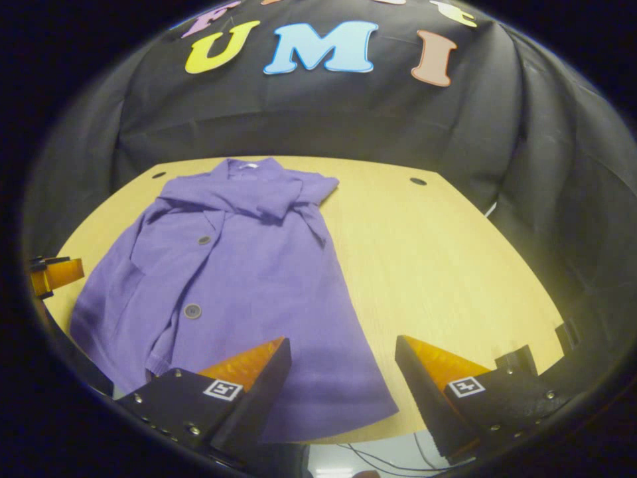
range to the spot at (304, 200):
0.353 m.
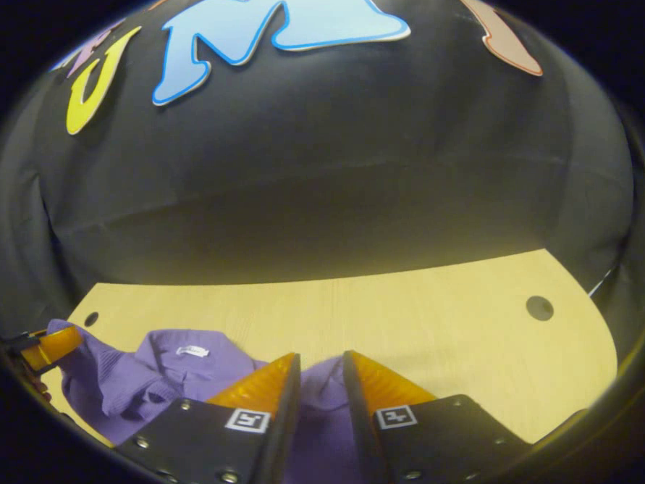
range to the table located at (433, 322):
0.238 m.
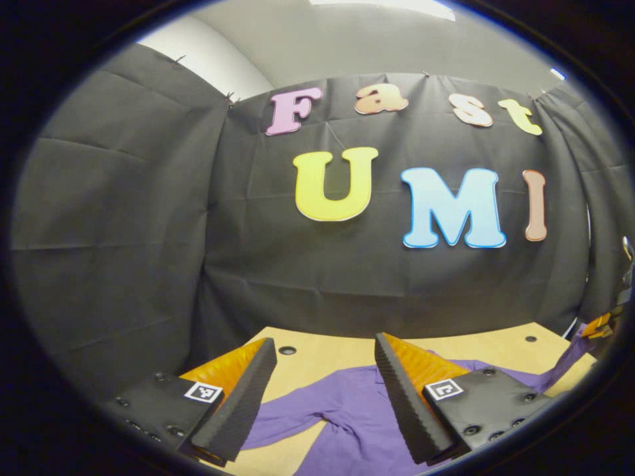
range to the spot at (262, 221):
0.938 m.
